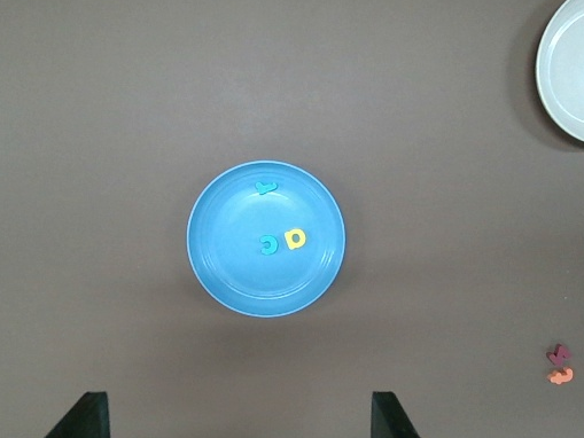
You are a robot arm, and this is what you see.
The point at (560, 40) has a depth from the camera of 562 mm.
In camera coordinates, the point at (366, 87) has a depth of 563 mm.
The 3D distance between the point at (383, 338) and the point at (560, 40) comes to 431 mm.
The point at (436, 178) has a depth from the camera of 578 mm.
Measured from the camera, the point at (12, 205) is 558 mm away.
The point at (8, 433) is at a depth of 588 mm.
